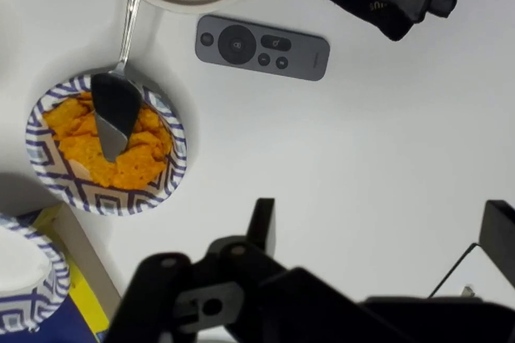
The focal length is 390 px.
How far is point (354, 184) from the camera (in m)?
0.504
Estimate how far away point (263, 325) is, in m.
0.097
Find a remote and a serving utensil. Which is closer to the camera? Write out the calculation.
Remote: pixel (301, 67), depth ≈ 42.3 cm
Serving utensil: pixel (117, 103), depth ≈ 36.8 cm
Comparison: 36.8 < 42.3
Closer: serving utensil
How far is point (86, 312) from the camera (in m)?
0.453
